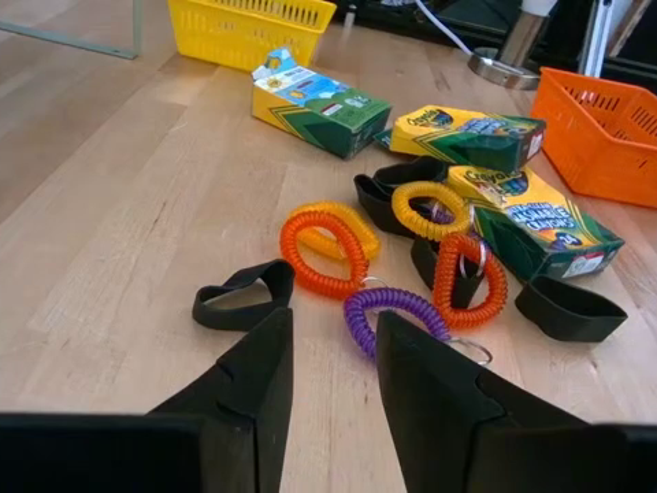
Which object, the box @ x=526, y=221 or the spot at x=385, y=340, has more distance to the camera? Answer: box @ x=526, y=221
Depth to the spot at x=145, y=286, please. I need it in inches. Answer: 10.0
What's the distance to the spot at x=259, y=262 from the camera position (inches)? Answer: 11.5
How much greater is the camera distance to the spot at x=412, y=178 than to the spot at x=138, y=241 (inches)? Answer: 3.6
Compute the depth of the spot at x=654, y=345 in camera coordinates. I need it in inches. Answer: 12.6
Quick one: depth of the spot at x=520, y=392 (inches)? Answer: 2.7
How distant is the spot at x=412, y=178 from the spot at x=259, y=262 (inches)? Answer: 6.1
